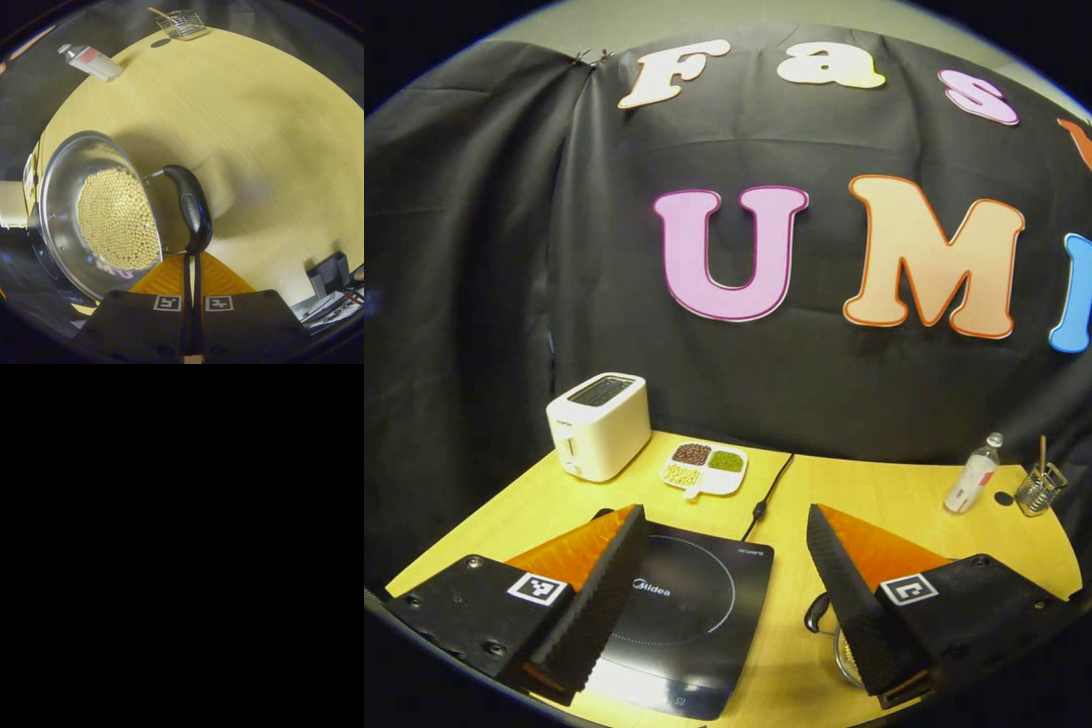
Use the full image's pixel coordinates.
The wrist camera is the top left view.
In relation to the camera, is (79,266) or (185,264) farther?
(79,266)

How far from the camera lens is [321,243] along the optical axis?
0.13 metres

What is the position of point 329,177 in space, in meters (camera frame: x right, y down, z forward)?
(0.178, -0.008, 0.135)

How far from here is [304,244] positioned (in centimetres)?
14.2

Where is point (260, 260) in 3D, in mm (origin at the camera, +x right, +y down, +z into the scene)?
(96, 110, 162)

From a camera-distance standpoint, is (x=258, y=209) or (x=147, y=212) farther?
(x=147, y=212)

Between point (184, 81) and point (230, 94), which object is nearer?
point (230, 94)

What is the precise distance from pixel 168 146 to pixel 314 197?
20.4 cm

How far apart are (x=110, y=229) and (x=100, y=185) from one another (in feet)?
0.28

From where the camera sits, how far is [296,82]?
151 mm

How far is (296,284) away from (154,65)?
1.644 ft

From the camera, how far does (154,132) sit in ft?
0.75

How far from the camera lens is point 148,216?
0.22 meters

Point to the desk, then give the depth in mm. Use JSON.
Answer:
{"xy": [271, 151], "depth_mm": 167}

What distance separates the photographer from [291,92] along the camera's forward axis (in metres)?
0.16

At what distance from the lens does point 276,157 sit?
0.17m

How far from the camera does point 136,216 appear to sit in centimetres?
22.7

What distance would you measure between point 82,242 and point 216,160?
30.7 cm
